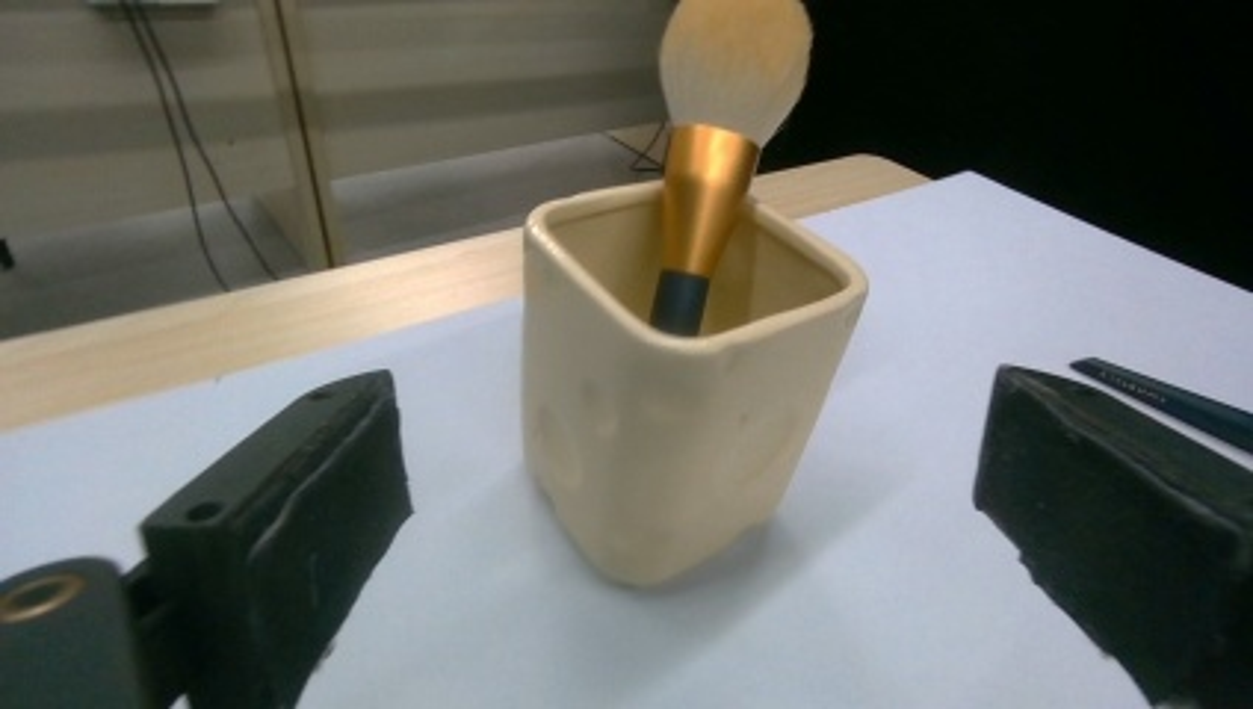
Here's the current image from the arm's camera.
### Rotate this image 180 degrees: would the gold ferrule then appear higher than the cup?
No.

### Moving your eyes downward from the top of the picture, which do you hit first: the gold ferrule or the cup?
The gold ferrule.

